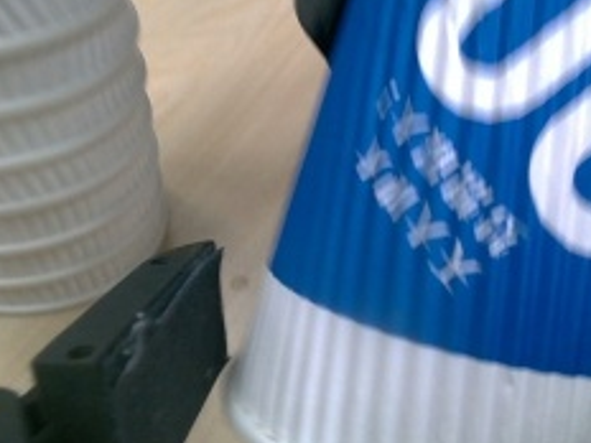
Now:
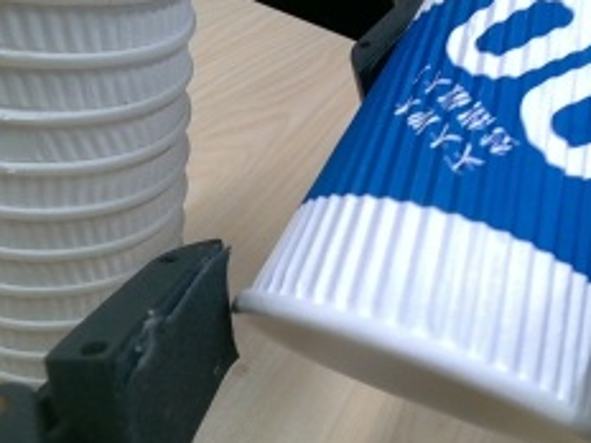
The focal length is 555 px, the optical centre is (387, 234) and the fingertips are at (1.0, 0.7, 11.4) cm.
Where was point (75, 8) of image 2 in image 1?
out of view
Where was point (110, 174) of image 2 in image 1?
[44, 115]
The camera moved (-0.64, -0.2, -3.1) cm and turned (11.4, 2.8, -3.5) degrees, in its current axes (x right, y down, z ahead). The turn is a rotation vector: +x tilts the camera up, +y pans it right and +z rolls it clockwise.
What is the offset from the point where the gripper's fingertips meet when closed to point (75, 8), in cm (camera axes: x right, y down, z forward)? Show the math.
In image 1: out of view, so can't triangulate
Estimated depth ≈ 12.3 cm
Right of the camera = (x - centre x) * depth / focal length = (75 - 387) * 12.3 / 555 = -6.9 cm
Down from the camera = (y - centre y) * depth / focal length = (8 - 234) * 12.3 / 555 = -5.0 cm
From the fingertips = (right, down, depth) - fingertips = (-6.9, -5.0, 12.3) - (1.0, 0.7, 11.4) = (-7.9, -5.7, 0.9) cm
Would the fingertips close on that exact spot? no
